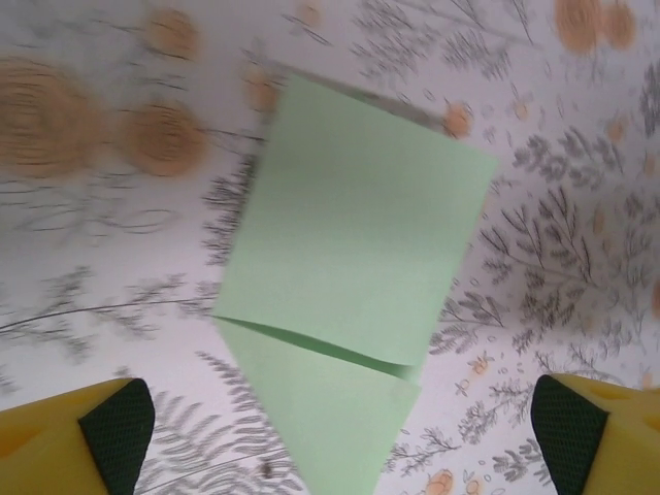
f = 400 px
How far is the paper at <351, 259> in front of your fingers, counting only the gripper's forward direction?
About 9.3 cm along the axis.
hand lined up w/ the paper at <351, 259> to within 3 cm?
yes
